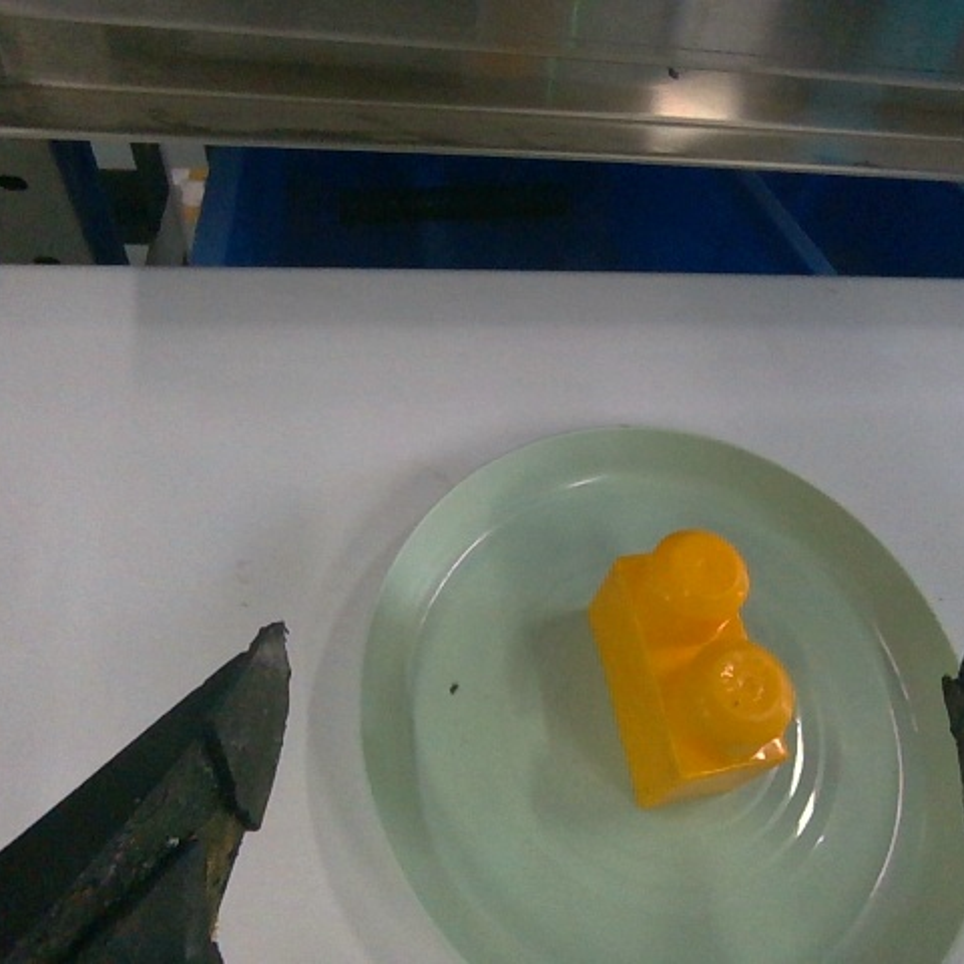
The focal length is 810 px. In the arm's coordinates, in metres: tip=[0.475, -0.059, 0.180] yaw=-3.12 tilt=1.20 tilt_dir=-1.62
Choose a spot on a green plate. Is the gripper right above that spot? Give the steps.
Green plate: at (485, 804)
Going straight down, the gripper lands at: (509, 910)
Offset right in the picture ≈ -0.007 m
Offset up in the picture ≈ 0.026 m
Picture right, in the arm's axes = (cos(yaw), sin(yaw)) = (cos(-3.12), sin(-3.12)) = (-1.000, -0.022)
Picture up, in the arm's axes = (-sin(yaw), cos(yaw)) = (0.022, -1.000)
Move = offset right * picture right + offset up * picture up = -0.007 * (-1.000, -0.022) + 0.026 * (0.022, -1.000) = (0.008, -0.026) m
Goal = tip + move = (0.475, -0.059) + (0.008, -0.026) = (0.483, -0.085) m
Length of the move = sqrt(0.008^2 + (-0.026)^2) = 0.027 m
Lined up (within 0.02 m)? 0.027 >= 0.02, so no
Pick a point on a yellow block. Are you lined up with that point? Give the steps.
Yellow block: at (689, 673)
Going straight down, the gripper lands at: (509, 910)
Offset right in the picture ≈ 0.040 m
Offset up in the picture ≈ 0.046 m
Picture right, in the arm's axes = (cos(yaw), sin(yaw)) = (cos(-3.12), sin(-3.12)) = (-1.000, -0.022)
Picture up, in the arm's axes = (-sin(yaw), cos(yaw)) = (0.022, -1.000)
Move = offset right * picture right + offset up * picture up = 0.040 * (-1.000, -0.022) + 0.046 * (0.022, -1.000) = (-0.039, -0.047) m
Goal = tip + move = (0.475, -0.059) + (-0.039, -0.047) = (0.436, -0.106) m
Length of the move = sqrt((-0.039)^2 + (-0.047)^2) = 0.061 m
Lined up (within 0.02 m)? 0.061 >= 0.02, so no
